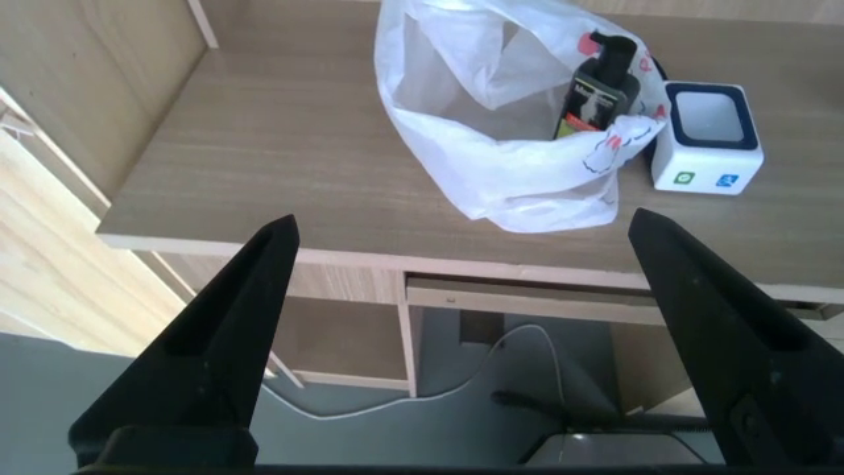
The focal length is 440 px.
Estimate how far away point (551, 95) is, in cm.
54.4
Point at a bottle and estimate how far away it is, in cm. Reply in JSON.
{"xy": [604, 86], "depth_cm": 42.9}
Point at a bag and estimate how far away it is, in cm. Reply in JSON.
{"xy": [479, 58], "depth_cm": 51.8}
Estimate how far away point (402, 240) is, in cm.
44.0
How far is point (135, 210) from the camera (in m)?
0.46
